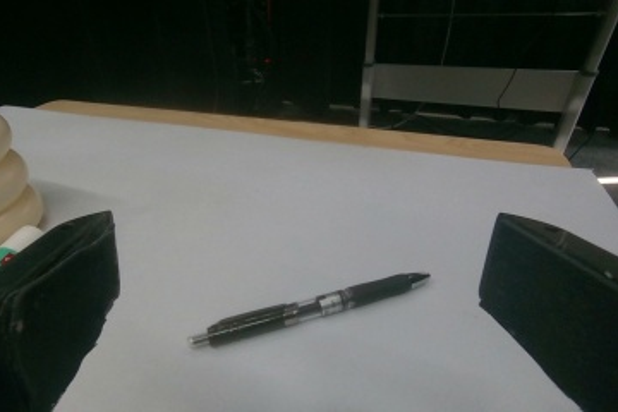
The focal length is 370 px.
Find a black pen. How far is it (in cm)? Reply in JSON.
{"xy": [266, 320], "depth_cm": 20.9}
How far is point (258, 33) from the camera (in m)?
1.85
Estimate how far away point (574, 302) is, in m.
0.07
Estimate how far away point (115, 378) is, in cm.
19.4
